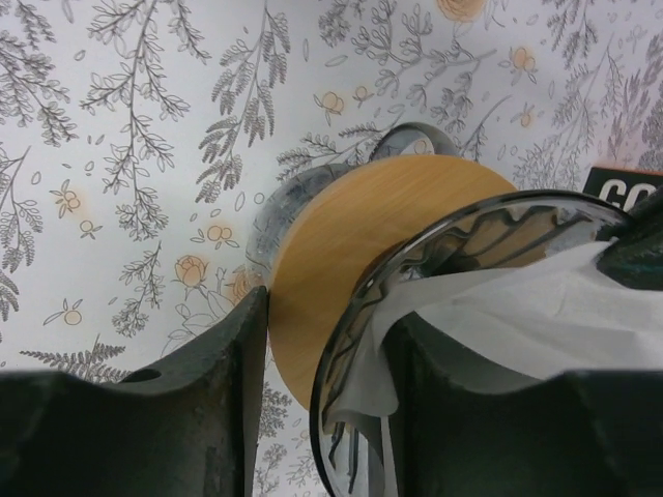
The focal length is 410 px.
- Where does the dripper at pixel [357, 302] sit laterally compared with the fingertips? Use inches.
- right: 0.4 in
- Tell me the sideways distance I'd have to cover to line up with the white coffee filter at pixel [518, 300]. Use inches.
- right: 2.3 in
